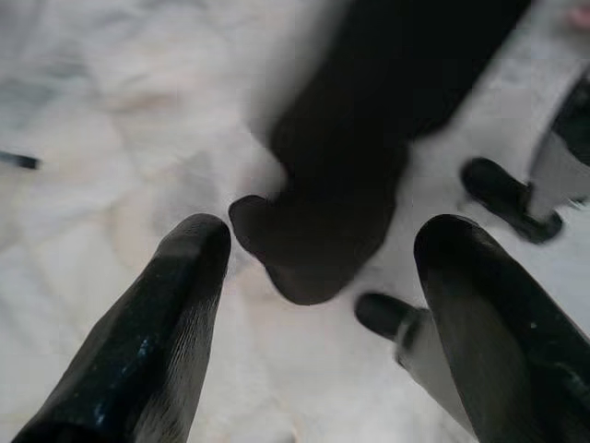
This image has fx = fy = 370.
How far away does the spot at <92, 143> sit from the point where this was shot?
Approximately 31.0 inches.
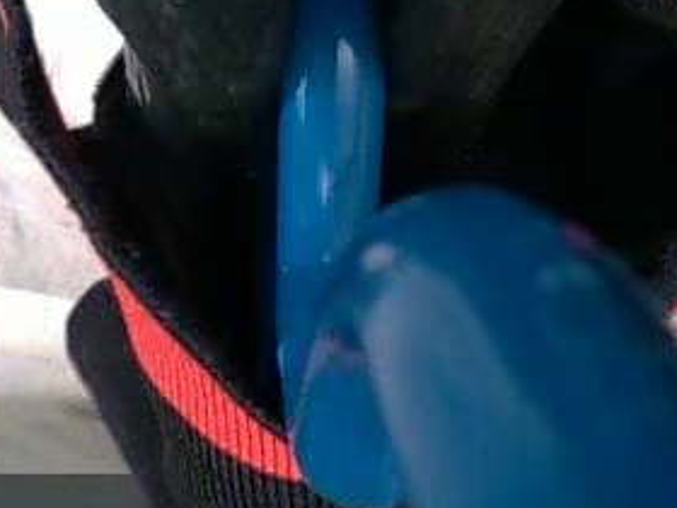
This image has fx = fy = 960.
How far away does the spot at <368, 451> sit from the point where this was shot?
Approximately 3.0 inches.
